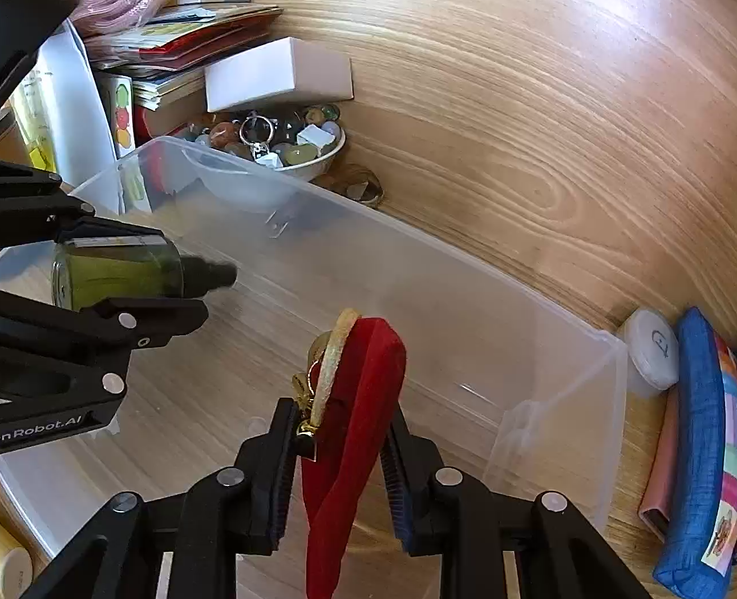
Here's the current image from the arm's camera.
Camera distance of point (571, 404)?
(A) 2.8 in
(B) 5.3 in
(B)
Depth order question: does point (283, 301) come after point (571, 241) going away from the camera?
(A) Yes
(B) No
(B)
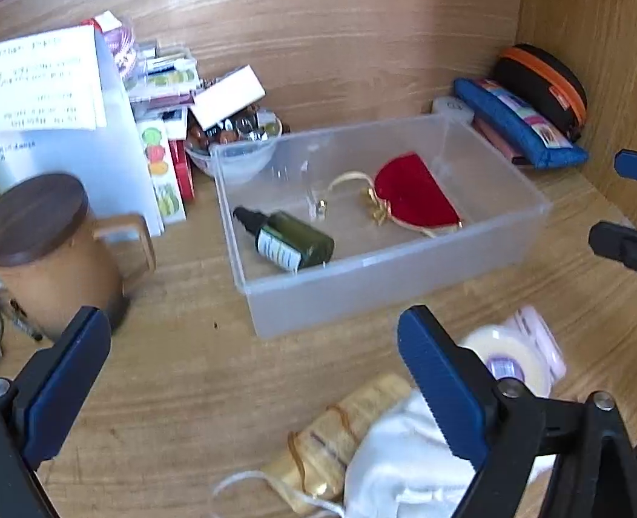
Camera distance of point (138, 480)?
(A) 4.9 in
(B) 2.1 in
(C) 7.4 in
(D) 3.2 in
(C)
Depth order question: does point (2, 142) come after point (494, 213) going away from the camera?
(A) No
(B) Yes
(A)
